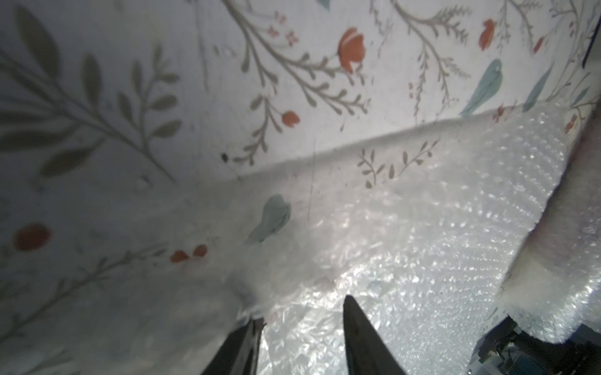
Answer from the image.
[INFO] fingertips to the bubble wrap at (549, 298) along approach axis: 9 centimetres
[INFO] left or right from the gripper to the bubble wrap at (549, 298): Right
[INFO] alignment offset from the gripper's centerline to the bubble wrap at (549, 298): Right: 28 centimetres / down: 12 centimetres
